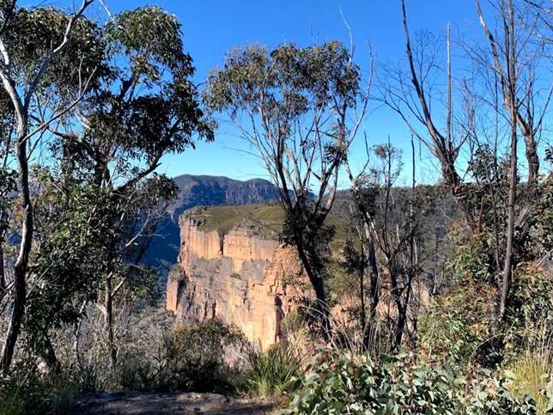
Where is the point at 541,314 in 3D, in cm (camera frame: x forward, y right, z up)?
(478, 288, -116)

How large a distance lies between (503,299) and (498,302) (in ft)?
0.89

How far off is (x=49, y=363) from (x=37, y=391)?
7.29 ft

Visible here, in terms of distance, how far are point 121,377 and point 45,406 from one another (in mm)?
1907

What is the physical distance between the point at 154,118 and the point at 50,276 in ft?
10.9

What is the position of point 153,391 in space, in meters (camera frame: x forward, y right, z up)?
(4.85, -1.41, -2.10)

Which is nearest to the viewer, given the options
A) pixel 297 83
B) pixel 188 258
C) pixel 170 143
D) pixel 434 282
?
pixel 170 143

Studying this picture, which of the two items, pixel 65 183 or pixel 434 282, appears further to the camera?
pixel 434 282

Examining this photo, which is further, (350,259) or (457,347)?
(350,259)

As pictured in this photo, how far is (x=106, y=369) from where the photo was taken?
6805 mm

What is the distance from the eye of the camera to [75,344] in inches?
360

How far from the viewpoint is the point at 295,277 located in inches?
481

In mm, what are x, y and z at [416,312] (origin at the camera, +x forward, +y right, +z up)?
(9780, 3155, -2359)

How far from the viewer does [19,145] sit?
392cm

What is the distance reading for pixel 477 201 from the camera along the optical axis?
18.4ft

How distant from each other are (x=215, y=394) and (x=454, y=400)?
2.84 metres

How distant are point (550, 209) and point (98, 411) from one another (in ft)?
17.5

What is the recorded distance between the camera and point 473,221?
5580mm

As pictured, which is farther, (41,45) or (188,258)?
(188,258)

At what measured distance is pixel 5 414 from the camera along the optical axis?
300 centimetres

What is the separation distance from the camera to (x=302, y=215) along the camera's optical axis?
9006 millimetres

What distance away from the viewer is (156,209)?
8.92 metres

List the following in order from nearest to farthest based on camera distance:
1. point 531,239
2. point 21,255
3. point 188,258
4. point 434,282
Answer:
point 21,255
point 531,239
point 434,282
point 188,258
